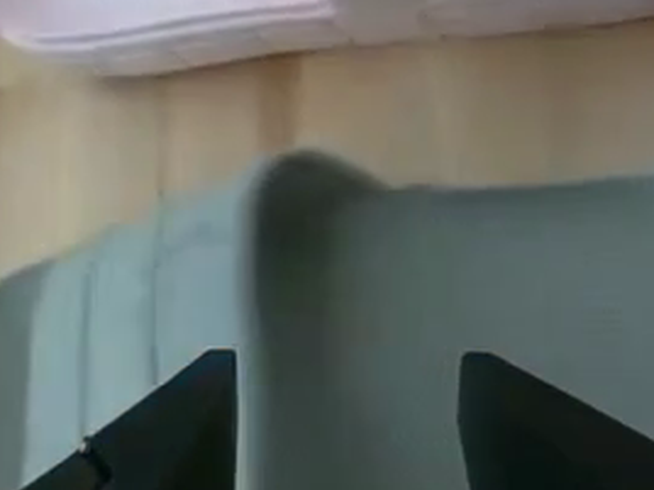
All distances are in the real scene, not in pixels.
**Question:** Say how far point x=350, y=232 is from point x=599, y=262.
**Answer:** 54mm.

**Question:** Give me the depth of point x=616, y=79.
**Answer:** 185mm.

**Question:** Going by depth from the camera, is point x=350, y=232 the nearer one relative to point x=228, y=67? (yes/no)
**Answer:** Yes.

**Question:** Let me know the depth of point x=601, y=125.
**Answer:** 185mm.

**Question:** How far back from the lens is point x=652, y=188?
**Answer:** 169mm.

